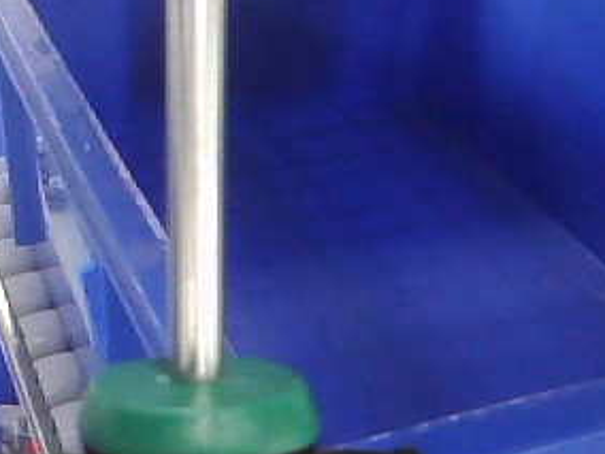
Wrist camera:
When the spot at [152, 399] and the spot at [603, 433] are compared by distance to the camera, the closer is the spot at [152, 399].
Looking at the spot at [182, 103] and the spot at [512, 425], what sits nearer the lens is the spot at [182, 103].
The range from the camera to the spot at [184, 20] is 4 in.
